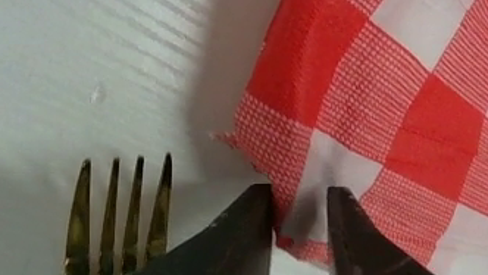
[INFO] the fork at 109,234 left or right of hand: Left.
